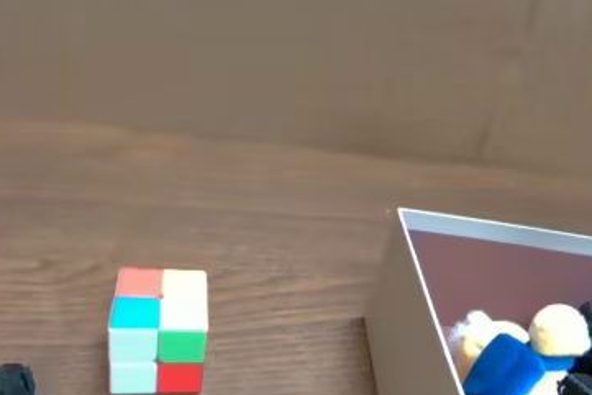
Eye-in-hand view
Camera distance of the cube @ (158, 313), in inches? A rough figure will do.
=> It's 11 inches away.
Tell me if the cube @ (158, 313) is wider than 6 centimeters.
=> no
